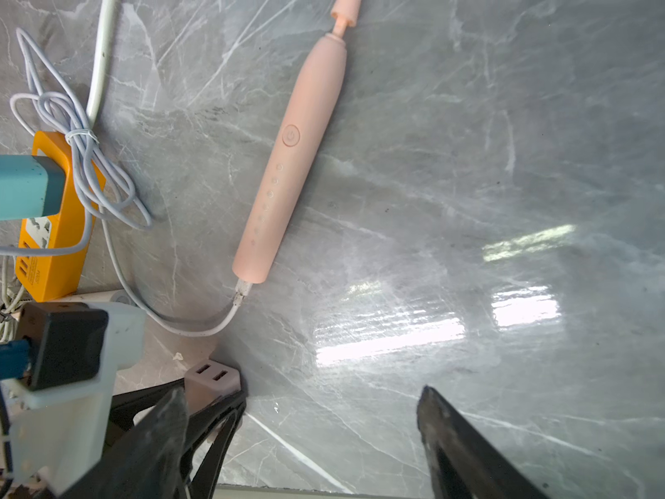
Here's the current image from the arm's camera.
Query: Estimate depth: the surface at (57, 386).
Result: About 11.9 centimetres
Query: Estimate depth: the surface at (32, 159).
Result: About 18.9 centimetres
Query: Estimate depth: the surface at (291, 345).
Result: About 20.4 centimetres
